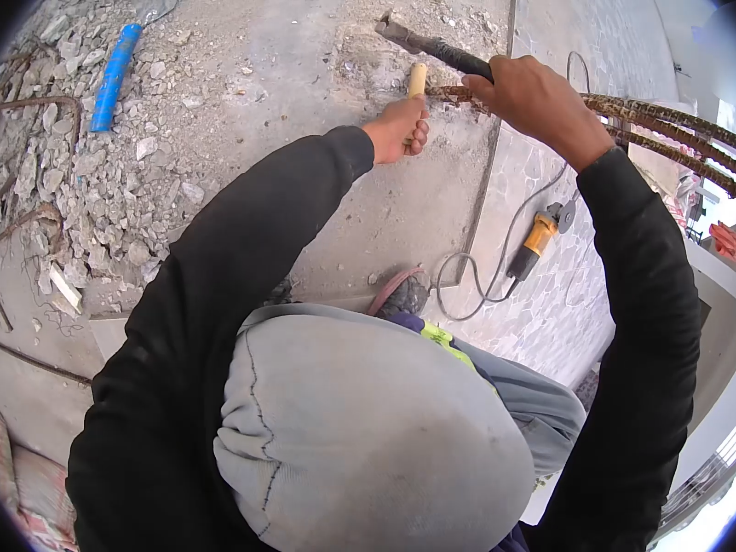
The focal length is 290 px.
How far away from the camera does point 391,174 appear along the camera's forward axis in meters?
0.496

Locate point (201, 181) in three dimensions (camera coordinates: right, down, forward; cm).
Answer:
(-24.3, -13.8, 34.7)

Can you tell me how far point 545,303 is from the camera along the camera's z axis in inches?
40.33

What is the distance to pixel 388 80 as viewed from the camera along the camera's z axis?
402 mm

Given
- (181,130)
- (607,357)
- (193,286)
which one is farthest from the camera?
(181,130)

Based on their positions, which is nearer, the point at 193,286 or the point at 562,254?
the point at 193,286

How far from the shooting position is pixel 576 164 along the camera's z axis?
17.4 centimetres

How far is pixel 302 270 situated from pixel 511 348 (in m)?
0.931

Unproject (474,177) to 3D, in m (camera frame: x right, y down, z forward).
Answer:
(0.235, -0.219, 0.570)

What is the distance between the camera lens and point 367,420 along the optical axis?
0.079 m

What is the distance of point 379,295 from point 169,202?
1.354 ft

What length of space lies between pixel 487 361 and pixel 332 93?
1.553ft

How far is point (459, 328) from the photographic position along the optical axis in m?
0.764

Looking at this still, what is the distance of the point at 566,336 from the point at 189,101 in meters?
2.122

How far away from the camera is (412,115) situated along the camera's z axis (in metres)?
0.347

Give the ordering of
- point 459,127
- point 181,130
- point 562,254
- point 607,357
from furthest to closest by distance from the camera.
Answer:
point 562,254, point 459,127, point 181,130, point 607,357

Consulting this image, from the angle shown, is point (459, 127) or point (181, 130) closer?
point (181, 130)

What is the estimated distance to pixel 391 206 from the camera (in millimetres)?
525

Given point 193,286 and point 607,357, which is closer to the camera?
point 193,286

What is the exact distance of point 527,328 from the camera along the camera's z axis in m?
1.034

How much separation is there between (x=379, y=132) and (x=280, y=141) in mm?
158

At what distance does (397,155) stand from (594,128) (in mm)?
271

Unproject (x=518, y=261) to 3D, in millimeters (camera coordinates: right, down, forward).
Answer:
(434, -42, 742)
